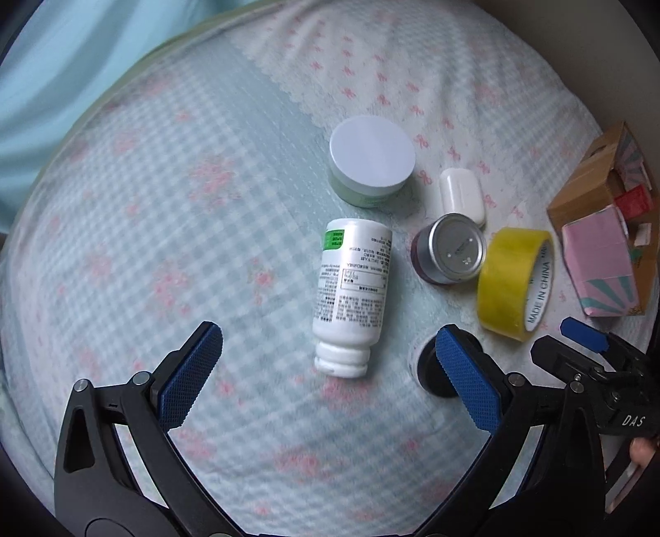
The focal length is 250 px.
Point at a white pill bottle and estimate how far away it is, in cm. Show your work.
Position in the image: (353, 293)
Edge pixels: (317, 293), (385, 302)
Span in the image = √((385 − 317)² + (302 − 293)²) = 69 px
Actual span ≈ 4.6 cm
Depth = focal length × actual span ÷ span in the image = 250 × 4.6 ÷ 69 = 16.7 cm
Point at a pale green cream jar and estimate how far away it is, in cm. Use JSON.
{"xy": [371, 159], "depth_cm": 17.8}
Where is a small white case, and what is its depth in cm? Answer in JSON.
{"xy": [462, 194], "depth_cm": 20.1}
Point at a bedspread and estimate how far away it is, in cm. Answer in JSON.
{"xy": [165, 207], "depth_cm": 20.4}
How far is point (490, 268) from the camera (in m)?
0.165
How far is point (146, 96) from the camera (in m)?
0.226
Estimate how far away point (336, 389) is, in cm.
18.4
